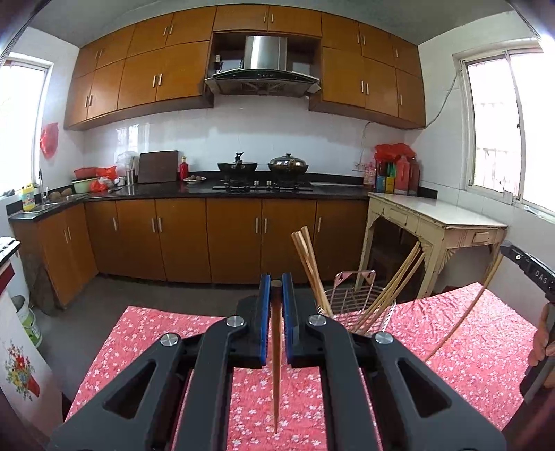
[request] I want the one farther from the camera, the surface at (380,90) or the surface at (352,135).
[reply] The surface at (352,135) is the farther one.
[request] Which is more close to camera, the surface at (334,164) or the surface at (401,159)?
[reply] It's the surface at (401,159).
[request] Using depth, how far is the surface at (352,135) from the surface at (253,122)? Round it.
[reply] ~1.0 m
[request] Please tell me the depth of the surface at (253,122) as seen from the camera. Round it.
[reply] Somewhere near 1.7 m.
